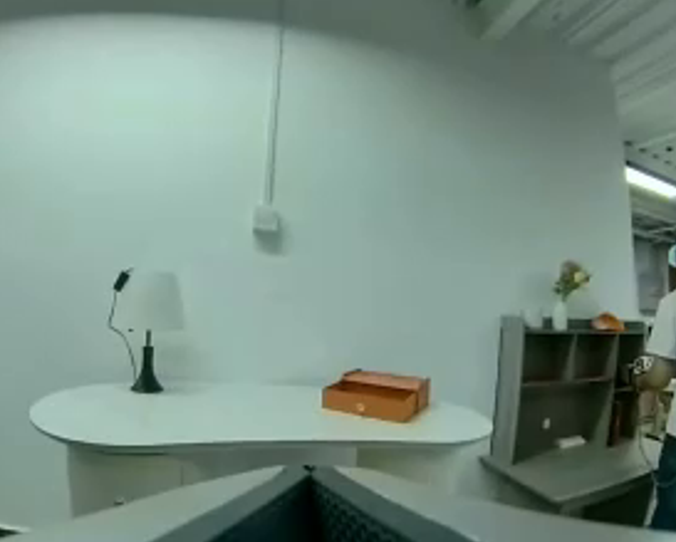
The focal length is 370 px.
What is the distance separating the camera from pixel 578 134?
1.75 m

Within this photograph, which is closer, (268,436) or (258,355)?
(268,436)

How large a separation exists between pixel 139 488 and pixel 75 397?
0.37 meters

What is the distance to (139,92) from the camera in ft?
4.03

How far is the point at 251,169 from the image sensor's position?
1312mm

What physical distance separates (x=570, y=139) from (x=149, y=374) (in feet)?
7.03

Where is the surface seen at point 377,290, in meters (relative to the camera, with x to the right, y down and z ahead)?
(0.148, 0.074, 1.390)

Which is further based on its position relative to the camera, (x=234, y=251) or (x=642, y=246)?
(x=642, y=246)

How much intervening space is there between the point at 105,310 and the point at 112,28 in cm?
113.7

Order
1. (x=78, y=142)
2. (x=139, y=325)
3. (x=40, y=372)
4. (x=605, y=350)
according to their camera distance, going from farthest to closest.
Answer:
(x=605, y=350)
(x=78, y=142)
(x=40, y=372)
(x=139, y=325)

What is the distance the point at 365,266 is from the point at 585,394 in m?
1.26

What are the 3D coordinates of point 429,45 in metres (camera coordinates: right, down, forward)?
(0.429, -1.031, 1.566)

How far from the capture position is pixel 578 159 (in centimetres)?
172.8

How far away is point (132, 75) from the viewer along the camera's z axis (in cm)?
122.4

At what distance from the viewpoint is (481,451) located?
4.751ft

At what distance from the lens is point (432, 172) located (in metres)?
1.50

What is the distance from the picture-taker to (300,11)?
1.42 metres

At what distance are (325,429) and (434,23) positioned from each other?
179.4 cm

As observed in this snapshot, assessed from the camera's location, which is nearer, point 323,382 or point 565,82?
point 323,382

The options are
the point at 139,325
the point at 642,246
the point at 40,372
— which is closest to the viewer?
the point at 139,325

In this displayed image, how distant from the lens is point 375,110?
4.788 ft

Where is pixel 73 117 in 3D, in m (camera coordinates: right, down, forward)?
(-0.977, -0.589, 1.154)

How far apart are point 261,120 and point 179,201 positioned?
1.424ft
